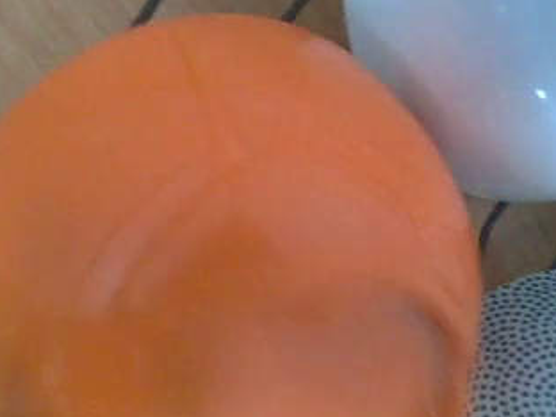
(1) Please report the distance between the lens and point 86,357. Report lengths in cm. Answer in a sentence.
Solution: Relative to the camera, point 86,357 sits at a depth of 10.8 cm.
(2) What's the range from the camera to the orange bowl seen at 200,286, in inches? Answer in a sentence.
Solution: The orange bowl seen at 200,286 appears at a camera distance of 4.2 in.
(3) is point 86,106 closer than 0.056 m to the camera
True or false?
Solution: false
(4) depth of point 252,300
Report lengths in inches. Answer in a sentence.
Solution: From the lens, point 252,300 is about 4.3 in away.
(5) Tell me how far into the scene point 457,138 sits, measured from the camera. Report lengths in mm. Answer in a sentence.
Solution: The z-distance from the camera to point 457,138 is 162 mm.
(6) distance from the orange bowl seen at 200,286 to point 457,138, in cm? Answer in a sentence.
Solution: The direct distance between the orange bowl seen at 200,286 and point 457,138 works out to 8.1 cm.
